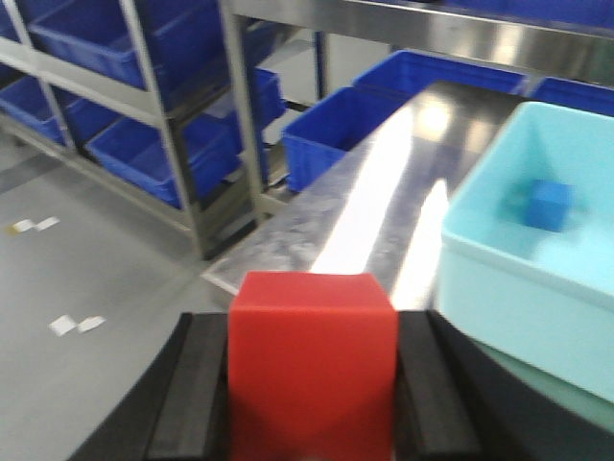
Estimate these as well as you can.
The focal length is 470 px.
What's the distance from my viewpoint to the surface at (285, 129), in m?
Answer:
It's 1.155 m away.
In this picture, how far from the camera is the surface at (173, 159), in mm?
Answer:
Estimated at 1326 mm.
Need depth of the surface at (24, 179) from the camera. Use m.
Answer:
Somewhere near 2.007 m.
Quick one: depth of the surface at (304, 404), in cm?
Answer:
The camera is 9.6 cm from the surface at (304, 404).
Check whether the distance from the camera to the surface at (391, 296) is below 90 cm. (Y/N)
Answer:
Y
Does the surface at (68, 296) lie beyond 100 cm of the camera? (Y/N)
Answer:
Y
